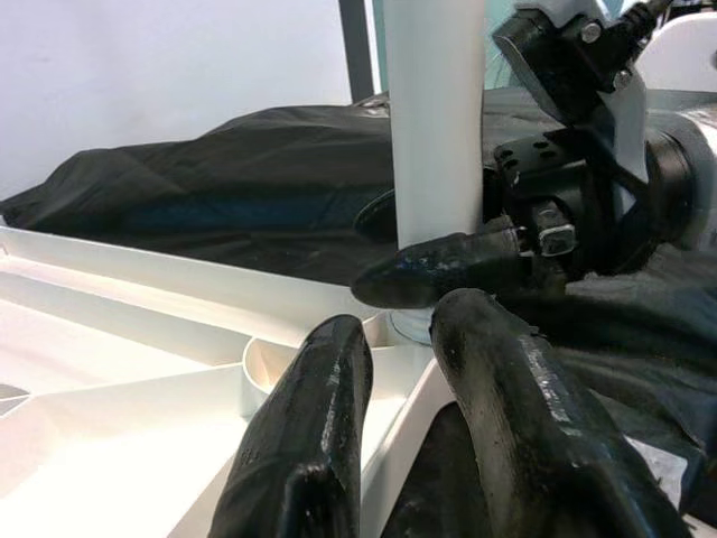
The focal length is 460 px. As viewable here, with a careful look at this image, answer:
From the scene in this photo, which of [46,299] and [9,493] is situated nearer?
[9,493]

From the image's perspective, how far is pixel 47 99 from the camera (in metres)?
0.548

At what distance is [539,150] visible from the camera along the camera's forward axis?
0.178 m

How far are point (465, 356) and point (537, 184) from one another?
0.110 m

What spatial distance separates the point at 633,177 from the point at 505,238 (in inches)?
1.91

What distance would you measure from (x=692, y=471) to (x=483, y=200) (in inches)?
5.10

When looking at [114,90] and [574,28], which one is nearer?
[574,28]

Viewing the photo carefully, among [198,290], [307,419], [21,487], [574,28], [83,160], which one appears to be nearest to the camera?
[307,419]

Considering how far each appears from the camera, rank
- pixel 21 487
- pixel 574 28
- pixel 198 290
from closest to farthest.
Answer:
1. pixel 574 28
2. pixel 21 487
3. pixel 198 290

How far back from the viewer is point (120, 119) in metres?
0.616

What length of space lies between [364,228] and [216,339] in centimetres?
9.4

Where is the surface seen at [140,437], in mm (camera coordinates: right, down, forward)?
(-102, 77, 206)

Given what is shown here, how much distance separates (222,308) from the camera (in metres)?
0.254

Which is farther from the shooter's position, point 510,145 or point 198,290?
point 198,290

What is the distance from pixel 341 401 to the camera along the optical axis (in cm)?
6.8

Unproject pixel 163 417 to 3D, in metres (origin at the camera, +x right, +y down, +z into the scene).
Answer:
(-0.091, 0.068, 0.206)

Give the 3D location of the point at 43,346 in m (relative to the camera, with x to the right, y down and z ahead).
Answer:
(-0.198, 0.049, 0.279)

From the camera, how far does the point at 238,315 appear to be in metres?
0.246

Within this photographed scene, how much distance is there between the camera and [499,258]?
0.550ft

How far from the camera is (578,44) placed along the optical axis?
5.60 inches

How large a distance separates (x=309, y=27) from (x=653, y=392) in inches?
31.36

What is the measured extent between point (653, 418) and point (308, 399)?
7.13 inches

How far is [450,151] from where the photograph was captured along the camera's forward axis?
170mm
